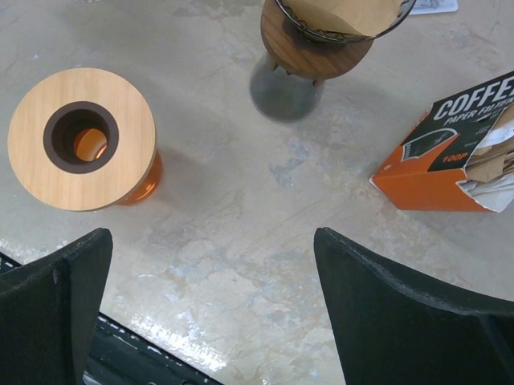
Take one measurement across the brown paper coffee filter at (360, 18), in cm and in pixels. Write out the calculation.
Physical size: about 6.3 cm
Opposite edges: (298, 18), (395, 18)
Apparent size = 395 - 298 = 97 px
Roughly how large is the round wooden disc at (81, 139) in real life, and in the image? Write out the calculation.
Physical size: about 11.9 cm
Opposite edges: (8, 139), (155, 139)
Apparent size = 155 - 8 = 147 px
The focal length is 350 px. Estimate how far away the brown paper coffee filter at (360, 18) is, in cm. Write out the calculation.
Distance = focal length * physical size / apparent size = 350 * 6.3 / 97 = 22.7 cm
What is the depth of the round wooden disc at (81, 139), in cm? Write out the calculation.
Distance = focal length * physical size / apparent size = 350 * 11.9 / 147 = 28.3 cm
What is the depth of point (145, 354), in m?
0.394
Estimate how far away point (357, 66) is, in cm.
44.6
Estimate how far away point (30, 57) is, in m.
0.438
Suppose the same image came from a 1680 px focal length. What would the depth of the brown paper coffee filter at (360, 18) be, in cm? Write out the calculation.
Distance = focal length * physical size / apparent size = 1680 * 6.3 / 97 = 109.1 cm
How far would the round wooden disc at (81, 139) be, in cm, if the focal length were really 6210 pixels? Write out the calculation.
Distance = focal length * physical size / apparent size = 6210 * 11.9 / 147 = 502.7 cm
